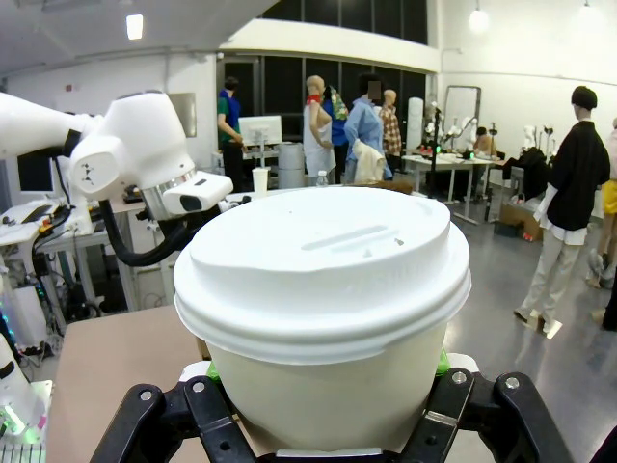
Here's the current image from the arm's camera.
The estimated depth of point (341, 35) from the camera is 581.8 centimeters.
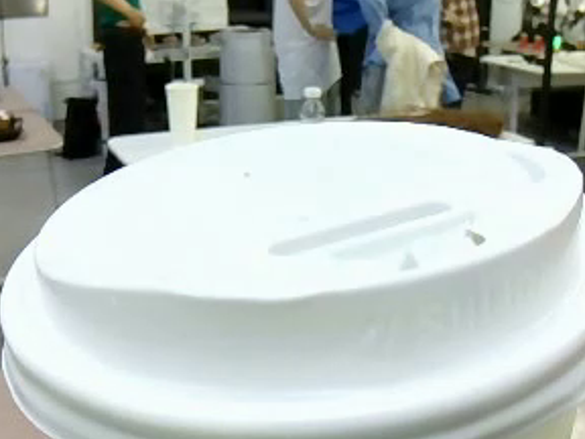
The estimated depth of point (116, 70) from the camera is 429.8 centimeters.
